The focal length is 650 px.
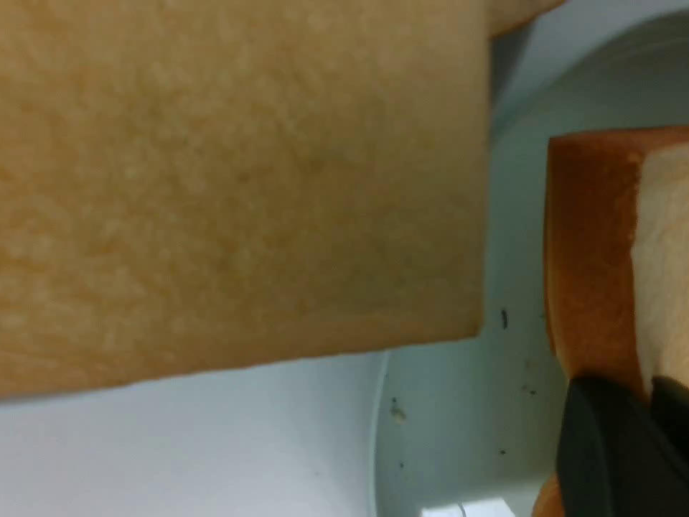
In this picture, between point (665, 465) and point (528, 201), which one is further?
point (528, 201)

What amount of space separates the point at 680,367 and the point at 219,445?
0.306 feet

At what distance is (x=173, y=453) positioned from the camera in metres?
0.14

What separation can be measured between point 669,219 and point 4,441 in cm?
12.7

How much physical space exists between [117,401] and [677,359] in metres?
0.11

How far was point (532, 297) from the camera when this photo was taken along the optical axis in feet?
0.50

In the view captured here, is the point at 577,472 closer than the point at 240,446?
Yes

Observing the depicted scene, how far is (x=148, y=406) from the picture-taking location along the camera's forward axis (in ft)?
0.43

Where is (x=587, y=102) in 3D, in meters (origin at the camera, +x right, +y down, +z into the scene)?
(0.055, -0.035, 0.146)

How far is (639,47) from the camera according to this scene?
147mm

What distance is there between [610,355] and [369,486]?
0.226 ft

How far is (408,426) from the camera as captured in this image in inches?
5.83

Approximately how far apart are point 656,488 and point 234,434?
8.6 centimetres

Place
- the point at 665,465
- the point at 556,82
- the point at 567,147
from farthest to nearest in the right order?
the point at 556,82
the point at 567,147
the point at 665,465

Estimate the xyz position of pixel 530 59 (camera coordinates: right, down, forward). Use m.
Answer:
(0.037, -0.040, 0.128)

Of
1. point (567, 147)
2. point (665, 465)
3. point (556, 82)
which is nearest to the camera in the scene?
point (665, 465)

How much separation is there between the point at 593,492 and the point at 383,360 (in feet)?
0.19

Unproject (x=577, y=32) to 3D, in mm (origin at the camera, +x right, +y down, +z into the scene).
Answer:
(47, -46, 132)

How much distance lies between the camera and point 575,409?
0.11 metres

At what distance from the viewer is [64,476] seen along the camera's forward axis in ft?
0.42

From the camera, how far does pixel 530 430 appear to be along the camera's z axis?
0.521ft

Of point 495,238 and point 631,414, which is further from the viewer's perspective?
point 495,238

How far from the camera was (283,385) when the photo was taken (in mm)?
141
